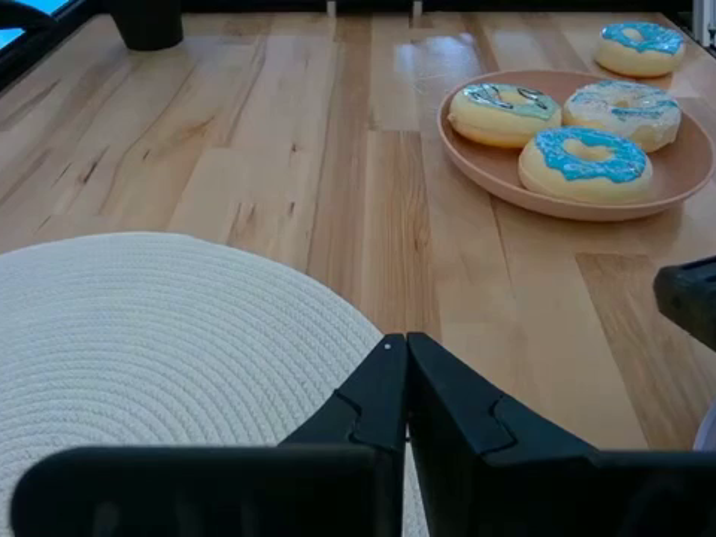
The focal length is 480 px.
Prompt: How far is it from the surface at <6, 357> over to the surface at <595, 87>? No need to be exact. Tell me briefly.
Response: Measured in 3D, the distance from the surface at <6, 357> to the surface at <595, 87> is 43 cm.

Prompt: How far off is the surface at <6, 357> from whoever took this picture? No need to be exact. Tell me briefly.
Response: The estimated depth of the surface at <6, 357> from the camera is 25 cm.

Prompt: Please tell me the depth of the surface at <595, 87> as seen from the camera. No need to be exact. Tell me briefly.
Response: The surface at <595, 87> is at a depth of 37 cm.

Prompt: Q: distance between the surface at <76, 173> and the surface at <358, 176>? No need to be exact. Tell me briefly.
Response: The surface at <76, 173> and the surface at <358, 176> sit about 21 cm from each other.

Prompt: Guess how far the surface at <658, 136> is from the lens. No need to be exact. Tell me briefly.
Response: The camera sees the surface at <658, 136> at a depth of 33 cm.

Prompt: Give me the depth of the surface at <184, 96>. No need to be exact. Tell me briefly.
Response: The surface at <184, 96> appears at a camera distance of 46 cm.

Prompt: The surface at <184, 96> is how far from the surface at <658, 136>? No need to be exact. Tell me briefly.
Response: The real-world distance between the surface at <658, 136> and the surface at <184, 96> is approximately 40 cm.

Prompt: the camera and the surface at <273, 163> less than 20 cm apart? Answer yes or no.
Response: no

